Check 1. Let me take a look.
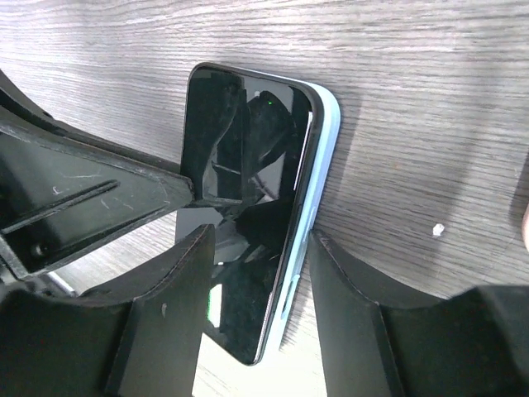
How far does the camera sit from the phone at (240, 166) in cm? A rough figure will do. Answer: 14
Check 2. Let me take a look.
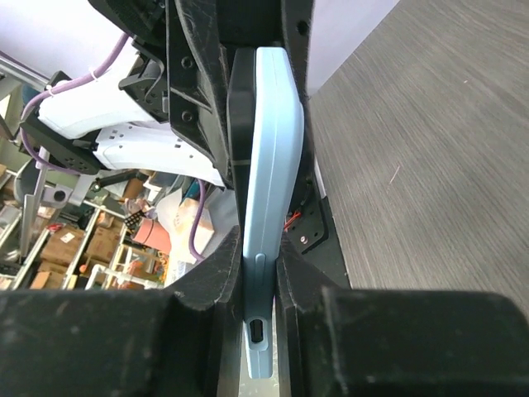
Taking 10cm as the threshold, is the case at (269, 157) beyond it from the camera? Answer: no
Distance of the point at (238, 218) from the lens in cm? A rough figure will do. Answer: 69
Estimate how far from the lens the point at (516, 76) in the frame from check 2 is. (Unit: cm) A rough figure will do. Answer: 31
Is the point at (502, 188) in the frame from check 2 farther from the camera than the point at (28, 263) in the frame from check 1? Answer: yes
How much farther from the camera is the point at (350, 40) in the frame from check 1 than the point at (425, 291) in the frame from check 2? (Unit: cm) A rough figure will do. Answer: 9
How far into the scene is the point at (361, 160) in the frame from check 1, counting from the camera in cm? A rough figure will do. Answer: 13
